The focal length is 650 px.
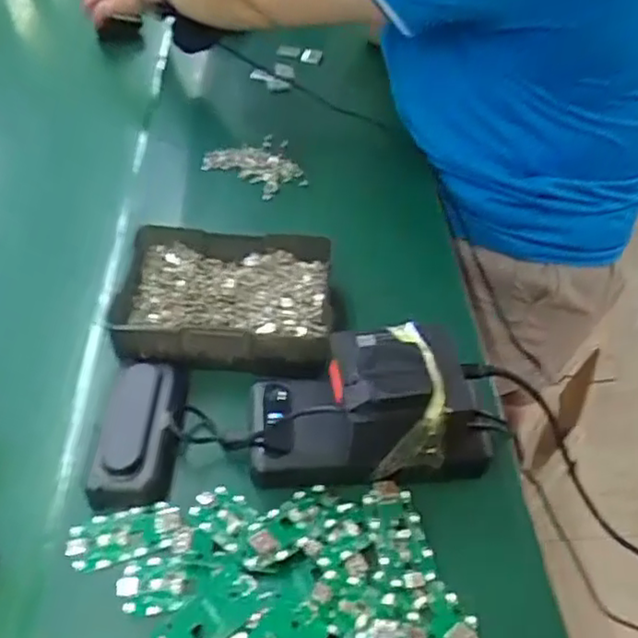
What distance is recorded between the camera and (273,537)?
38.2 centimetres

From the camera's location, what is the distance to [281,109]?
817 millimetres

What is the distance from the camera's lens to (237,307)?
0.512m

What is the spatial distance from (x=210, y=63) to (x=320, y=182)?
23.3 cm

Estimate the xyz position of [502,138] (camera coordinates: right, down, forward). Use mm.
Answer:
(192, -189, 681)

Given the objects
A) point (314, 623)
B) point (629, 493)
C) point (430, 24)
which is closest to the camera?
point (314, 623)

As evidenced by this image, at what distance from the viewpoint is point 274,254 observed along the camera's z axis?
532 mm

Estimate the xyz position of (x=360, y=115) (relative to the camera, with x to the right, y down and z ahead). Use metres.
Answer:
(0.043, -0.215, 0.685)

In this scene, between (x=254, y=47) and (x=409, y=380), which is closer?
(x=409, y=380)

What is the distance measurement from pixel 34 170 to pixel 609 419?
1.162 metres

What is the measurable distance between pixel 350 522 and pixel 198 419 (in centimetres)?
12.8

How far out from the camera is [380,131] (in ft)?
2.245

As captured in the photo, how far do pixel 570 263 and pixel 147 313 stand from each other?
45.8cm

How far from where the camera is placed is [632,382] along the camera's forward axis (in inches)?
52.76

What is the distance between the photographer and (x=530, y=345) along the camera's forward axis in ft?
2.386

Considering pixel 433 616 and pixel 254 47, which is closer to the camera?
pixel 433 616

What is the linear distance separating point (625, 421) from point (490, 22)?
95.2cm

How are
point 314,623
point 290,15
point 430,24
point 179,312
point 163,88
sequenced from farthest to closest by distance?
point 163,88, point 290,15, point 430,24, point 179,312, point 314,623

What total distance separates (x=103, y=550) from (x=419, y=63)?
503 mm

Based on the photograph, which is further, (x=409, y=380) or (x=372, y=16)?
(x=372, y=16)

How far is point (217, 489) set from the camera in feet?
1.357

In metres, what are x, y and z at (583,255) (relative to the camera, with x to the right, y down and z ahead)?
(0.287, -0.069, 0.704)

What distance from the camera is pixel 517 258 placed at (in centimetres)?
69.7
